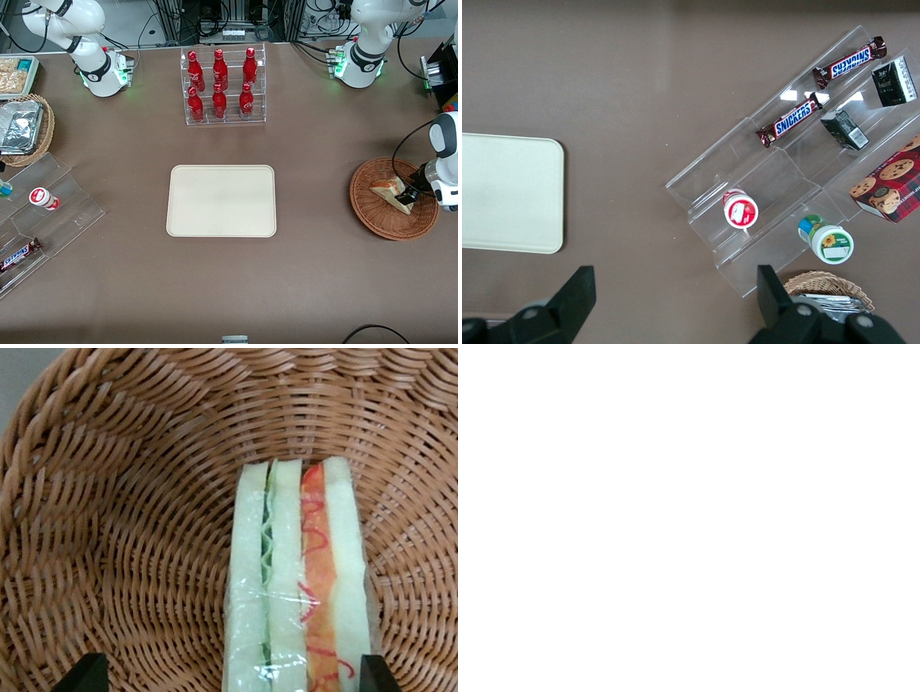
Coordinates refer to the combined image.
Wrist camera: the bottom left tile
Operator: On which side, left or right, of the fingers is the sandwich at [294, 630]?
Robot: Right.
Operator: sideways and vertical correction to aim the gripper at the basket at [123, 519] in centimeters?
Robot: Left by 6.1 centimeters and up by 4.5 centimeters.
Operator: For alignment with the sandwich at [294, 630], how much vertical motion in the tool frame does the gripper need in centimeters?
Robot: Up by 1.9 centimeters.
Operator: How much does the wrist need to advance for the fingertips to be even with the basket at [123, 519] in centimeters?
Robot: 6.2 centimeters.
